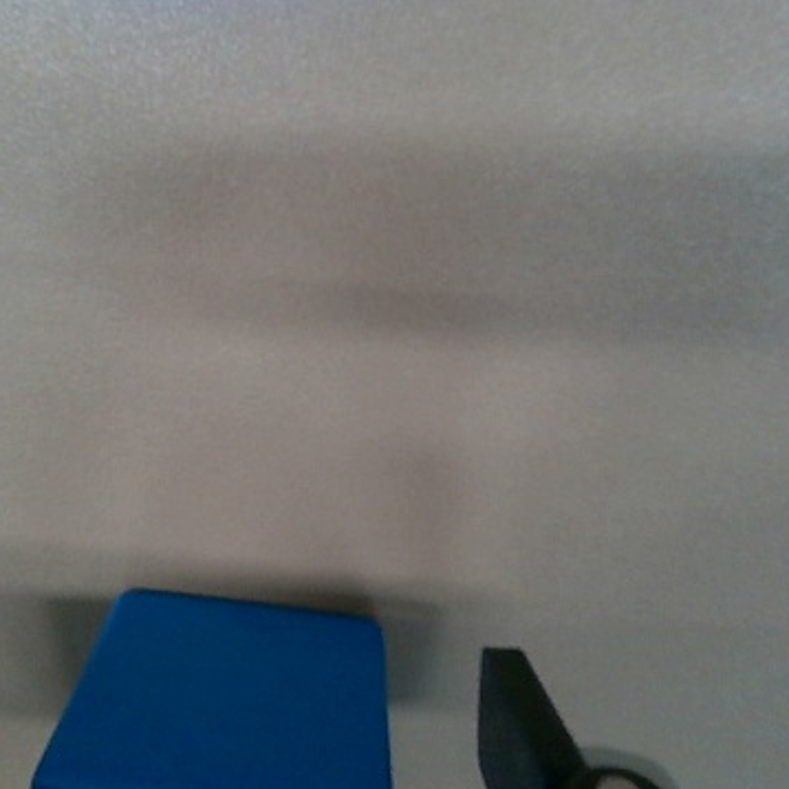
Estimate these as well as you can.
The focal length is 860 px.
fingertip-to-blue block near <219, 746> lateral offset:
0.1 cm to the left.
the blue block near <219, 746> depth from viewpoint:
12.5 cm.
